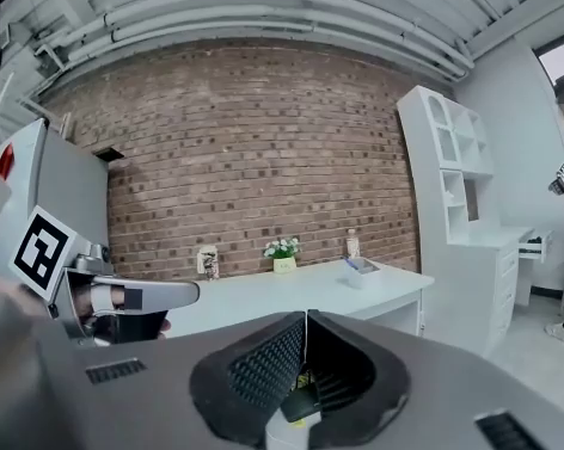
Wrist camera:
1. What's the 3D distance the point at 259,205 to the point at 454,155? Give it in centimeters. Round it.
142 cm
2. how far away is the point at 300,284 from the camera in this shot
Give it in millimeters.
744 mm
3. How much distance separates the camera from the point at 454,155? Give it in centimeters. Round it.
91 cm
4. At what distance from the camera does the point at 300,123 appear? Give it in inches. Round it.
43 in
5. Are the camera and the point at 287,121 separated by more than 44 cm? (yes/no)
Yes
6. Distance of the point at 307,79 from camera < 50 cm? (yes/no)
No
